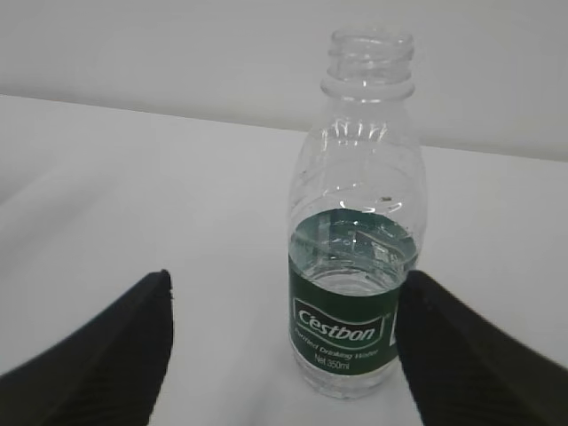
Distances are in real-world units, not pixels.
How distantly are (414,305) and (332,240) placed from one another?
68 mm

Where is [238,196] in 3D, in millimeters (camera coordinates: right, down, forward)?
(-41, 0, 378)

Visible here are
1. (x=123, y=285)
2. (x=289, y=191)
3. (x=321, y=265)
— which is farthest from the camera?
(x=289, y=191)

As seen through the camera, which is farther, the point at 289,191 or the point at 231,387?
the point at 289,191

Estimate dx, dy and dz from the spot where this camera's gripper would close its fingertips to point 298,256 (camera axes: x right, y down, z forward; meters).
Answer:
(0.006, 0.000, 0.062)

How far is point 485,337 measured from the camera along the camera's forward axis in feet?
0.274

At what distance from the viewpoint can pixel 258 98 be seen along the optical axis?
19.50 inches

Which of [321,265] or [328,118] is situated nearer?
[321,265]

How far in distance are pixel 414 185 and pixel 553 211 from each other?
109mm

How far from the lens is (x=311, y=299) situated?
184 mm

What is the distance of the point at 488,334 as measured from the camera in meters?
0.085

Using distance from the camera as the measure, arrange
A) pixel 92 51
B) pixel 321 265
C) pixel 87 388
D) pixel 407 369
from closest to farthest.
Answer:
pixel 87 388 < pixel 407 369 < pixel 321 265 < pixel 92 51

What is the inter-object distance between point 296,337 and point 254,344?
2.07 inches

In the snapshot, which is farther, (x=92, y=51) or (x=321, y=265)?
(x=92, y=51)

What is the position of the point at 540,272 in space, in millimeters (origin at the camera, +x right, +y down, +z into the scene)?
(170, 51, 294)

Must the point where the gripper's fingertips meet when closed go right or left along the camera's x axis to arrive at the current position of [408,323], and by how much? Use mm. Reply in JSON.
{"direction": "right", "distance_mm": 32}

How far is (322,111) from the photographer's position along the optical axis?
0.478 meters

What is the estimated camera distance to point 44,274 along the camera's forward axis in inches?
11.81

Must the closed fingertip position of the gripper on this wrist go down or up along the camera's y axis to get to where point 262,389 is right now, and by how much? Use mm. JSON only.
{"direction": "down", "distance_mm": 75}

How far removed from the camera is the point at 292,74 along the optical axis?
466mm

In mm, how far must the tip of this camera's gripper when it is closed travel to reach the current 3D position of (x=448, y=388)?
49

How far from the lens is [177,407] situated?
22.0cm

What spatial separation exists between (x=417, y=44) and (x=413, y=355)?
1.194ft

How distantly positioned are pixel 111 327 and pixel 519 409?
7.3 centimetres

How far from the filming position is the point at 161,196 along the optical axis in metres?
0.379

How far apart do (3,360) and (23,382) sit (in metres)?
0.217

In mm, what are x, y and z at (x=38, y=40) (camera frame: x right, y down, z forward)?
(-305, -193, 542)
